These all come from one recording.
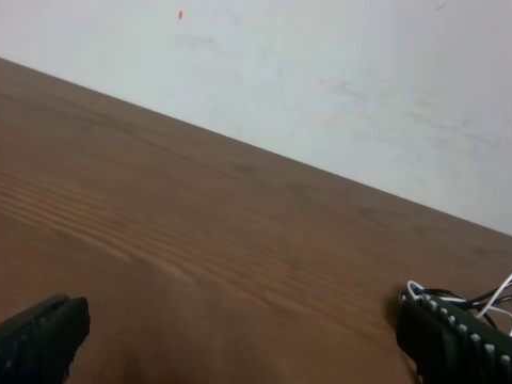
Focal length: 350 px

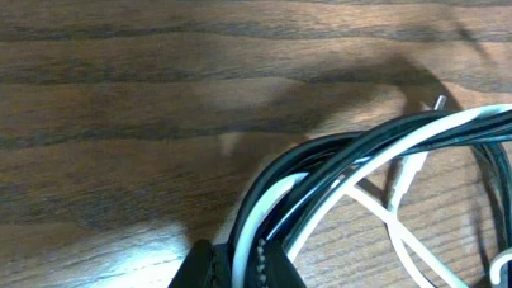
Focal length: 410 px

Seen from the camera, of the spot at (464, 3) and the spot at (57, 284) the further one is the spot at (464, 3).
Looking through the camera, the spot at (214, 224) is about 4 inches away.
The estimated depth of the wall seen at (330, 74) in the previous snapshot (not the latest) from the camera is 21 inches.
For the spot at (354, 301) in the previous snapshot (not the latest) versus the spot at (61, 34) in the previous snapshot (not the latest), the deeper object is the spot at (61, 34) in the previous snapshot (not the latest).
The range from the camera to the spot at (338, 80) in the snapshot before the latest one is 21 inches.
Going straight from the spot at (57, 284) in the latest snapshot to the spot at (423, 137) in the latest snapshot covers 4 inches.
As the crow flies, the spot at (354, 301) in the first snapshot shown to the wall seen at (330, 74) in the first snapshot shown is 13 inches.
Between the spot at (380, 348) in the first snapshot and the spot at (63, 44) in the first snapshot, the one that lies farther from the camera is the spot at (63, 44) in the first snapshot.
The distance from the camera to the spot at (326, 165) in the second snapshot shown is 4 inches.
